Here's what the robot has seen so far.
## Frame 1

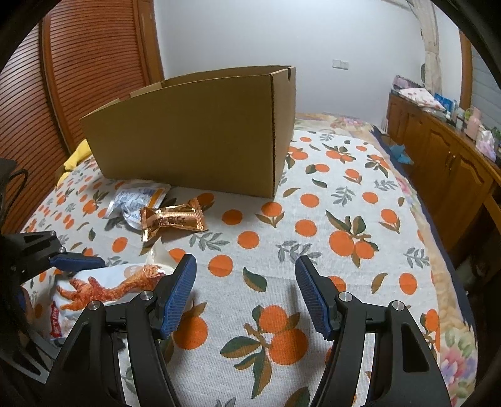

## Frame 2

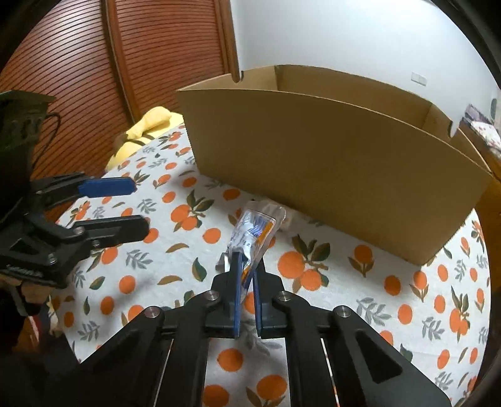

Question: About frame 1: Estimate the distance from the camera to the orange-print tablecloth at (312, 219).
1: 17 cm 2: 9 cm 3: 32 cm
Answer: 1

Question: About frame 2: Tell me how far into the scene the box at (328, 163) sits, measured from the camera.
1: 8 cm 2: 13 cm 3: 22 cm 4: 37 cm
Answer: 2

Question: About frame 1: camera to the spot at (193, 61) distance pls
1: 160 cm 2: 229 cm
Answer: 1

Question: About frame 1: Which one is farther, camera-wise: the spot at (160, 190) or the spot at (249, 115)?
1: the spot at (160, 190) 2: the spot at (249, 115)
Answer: 1

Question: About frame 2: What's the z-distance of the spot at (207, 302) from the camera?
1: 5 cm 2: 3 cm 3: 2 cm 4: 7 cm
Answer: 4

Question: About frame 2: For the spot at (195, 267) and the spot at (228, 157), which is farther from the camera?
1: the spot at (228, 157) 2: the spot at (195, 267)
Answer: 1

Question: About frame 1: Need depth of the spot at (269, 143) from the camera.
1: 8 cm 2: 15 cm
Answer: 2

